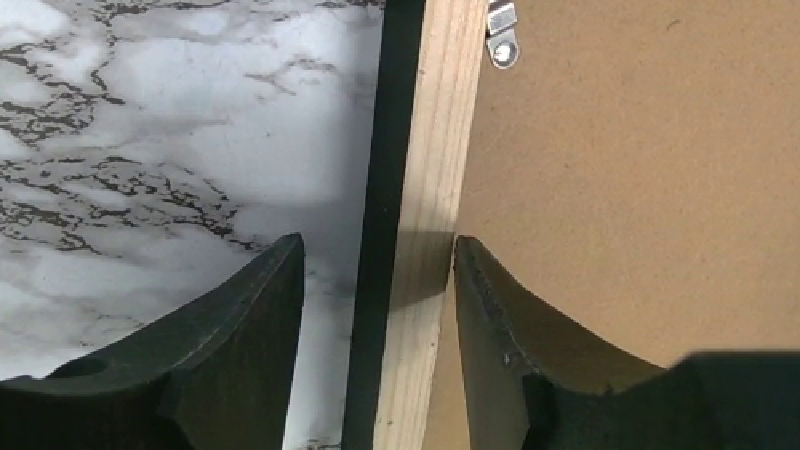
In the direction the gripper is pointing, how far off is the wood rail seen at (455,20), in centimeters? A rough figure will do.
I'd say 3 cm.

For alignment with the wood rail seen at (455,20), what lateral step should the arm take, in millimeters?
17 mm to the right, more or less.

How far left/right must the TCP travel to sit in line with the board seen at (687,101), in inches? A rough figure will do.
About 3 in to the right.

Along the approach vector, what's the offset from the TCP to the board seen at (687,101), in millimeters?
It's 50 mm.

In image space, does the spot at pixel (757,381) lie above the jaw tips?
No.

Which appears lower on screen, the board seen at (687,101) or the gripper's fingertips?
The gripper's fingertips are lower in the 2D image.

